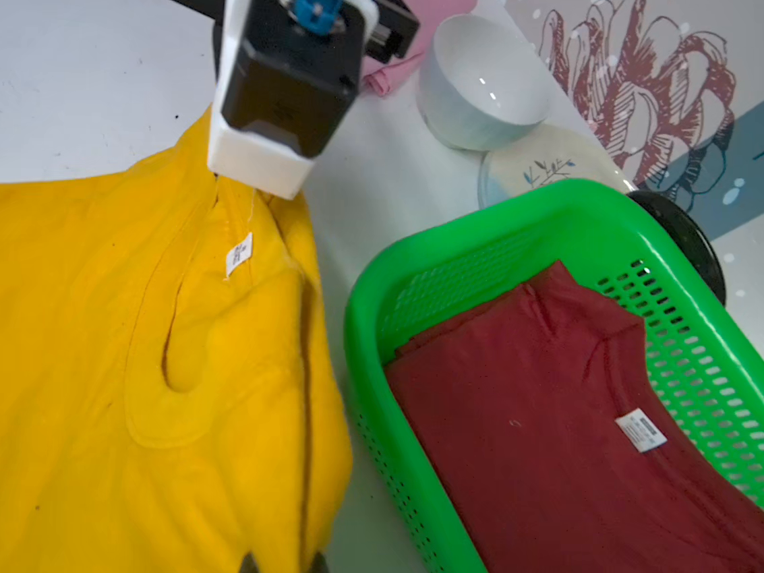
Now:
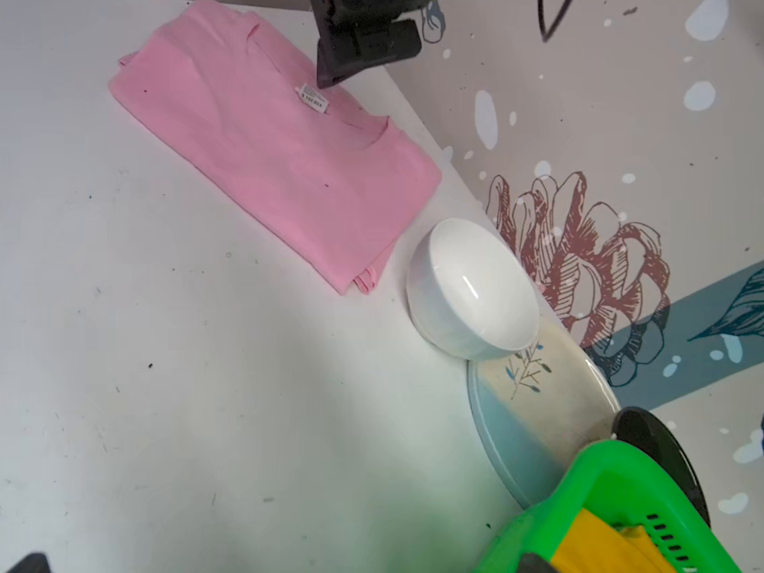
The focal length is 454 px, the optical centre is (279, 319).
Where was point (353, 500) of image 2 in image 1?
[341, 241]
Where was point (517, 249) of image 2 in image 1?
[570, 88]
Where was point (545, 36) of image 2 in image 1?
out of view
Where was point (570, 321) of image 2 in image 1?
[621, 158]
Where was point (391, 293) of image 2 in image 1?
[409, 100]
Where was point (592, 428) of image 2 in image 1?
hidden
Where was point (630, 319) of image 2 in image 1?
[689, 145]
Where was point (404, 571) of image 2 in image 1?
hidden
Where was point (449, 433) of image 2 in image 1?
[450, 217]
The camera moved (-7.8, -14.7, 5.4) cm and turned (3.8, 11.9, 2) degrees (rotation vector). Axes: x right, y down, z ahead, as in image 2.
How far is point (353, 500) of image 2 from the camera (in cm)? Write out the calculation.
Same point in image 1: (341, 241)
Lens distortion: small, but non-square pixels can throw off triangulation
Depth by eye ≈ 30.7 cm
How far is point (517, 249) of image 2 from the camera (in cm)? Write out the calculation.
Same point in image 1: (570, 88)
Lens distortion: small, but non-square pixels can throw off triangulation
Depth by eye ≈ 56.6 cm
